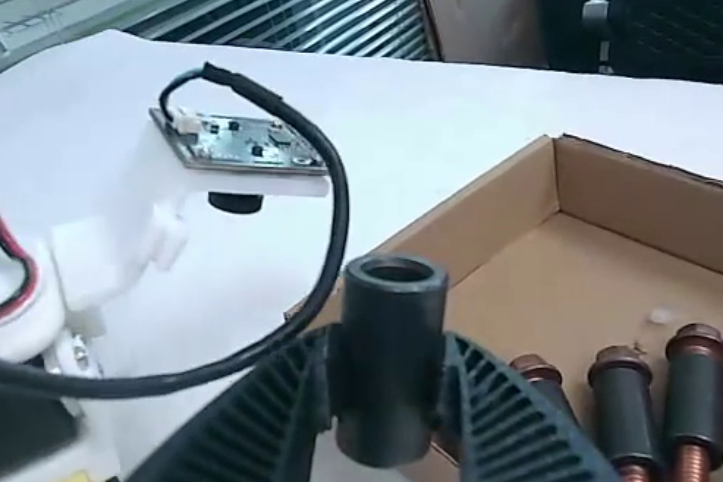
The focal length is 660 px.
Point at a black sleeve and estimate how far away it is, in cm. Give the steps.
Location: (393, 308)
Opposite edges: (346, 359), (442, 364)
Size in pixels = √((442 - 346)² + (364 - 359)²) = 96 px
Real size ≈ 1.8 cm
Depth = focal length · real size / size in pixels = 660 · 1.8 / 96 = 12.4 cm
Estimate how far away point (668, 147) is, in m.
0.386
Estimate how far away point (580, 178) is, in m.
0.329
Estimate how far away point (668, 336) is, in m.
0.272
